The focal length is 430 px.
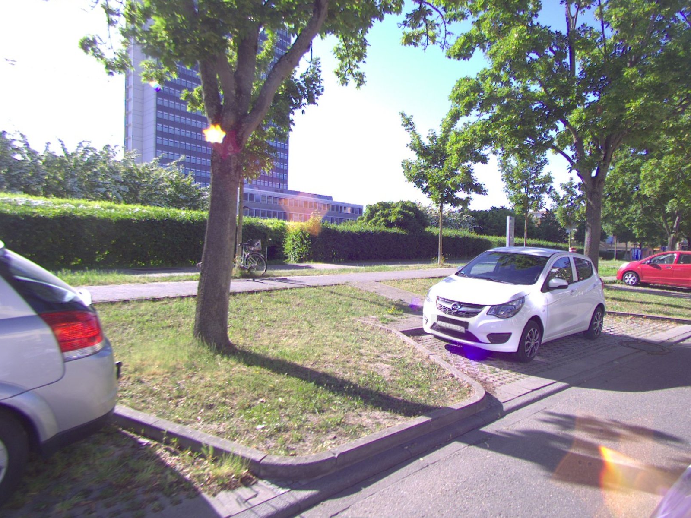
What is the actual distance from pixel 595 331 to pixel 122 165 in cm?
3133

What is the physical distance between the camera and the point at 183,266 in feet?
43.5

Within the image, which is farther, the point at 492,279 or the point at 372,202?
the point at 372,202

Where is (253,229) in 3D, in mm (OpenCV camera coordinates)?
(-3357, -1040, 15854)

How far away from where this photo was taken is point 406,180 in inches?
743

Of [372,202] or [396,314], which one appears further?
[372,202]

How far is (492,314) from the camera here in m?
5.49

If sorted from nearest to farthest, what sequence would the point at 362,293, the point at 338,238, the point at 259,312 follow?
the point at 259,312 → the point at 362,293 → the point at 338,238

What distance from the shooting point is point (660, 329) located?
7.95 m

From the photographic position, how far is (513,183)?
26072mm

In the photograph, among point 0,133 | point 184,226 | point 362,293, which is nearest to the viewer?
point 362,293

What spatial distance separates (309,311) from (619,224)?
50.5m

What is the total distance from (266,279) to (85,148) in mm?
21777

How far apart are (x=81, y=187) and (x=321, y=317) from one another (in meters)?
25.6

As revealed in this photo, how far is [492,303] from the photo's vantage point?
553 cm

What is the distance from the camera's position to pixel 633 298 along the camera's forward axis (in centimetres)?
1137

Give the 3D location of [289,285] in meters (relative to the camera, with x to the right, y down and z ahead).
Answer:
(-1.27, 0.58, 9.78)

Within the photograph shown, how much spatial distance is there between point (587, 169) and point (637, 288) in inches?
182

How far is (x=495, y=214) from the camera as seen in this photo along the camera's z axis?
2865 inches

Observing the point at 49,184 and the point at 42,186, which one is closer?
the point at 42,186

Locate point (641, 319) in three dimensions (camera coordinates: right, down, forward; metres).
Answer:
(6.27, 1.24, 8.87)

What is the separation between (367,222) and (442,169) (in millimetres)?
8397

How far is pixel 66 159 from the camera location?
26.4m
